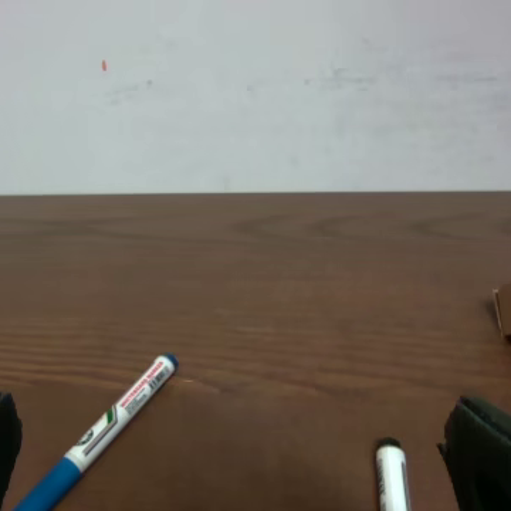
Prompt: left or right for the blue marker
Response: Left

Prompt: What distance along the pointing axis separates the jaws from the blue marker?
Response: Approx. 11cm

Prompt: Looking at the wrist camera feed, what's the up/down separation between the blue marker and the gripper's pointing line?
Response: Down by 15cm

